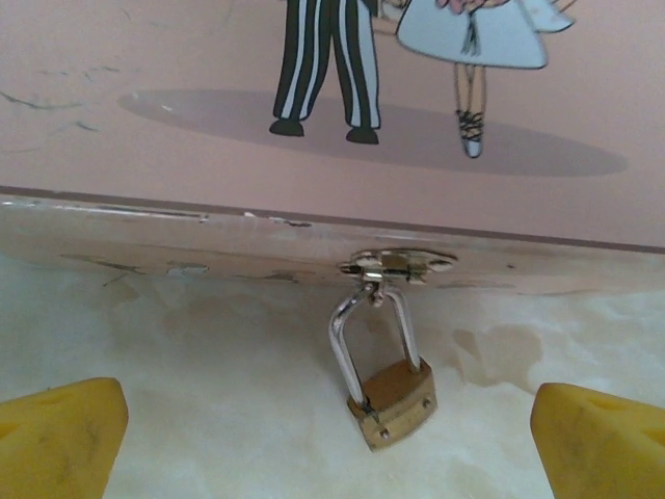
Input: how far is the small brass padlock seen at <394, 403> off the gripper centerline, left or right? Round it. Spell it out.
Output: right by two centimetres
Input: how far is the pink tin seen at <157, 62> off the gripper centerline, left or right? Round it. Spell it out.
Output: left by three centimetres
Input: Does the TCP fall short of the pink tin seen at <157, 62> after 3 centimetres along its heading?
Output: no
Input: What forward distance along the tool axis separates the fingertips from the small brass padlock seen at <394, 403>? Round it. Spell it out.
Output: three centimetres
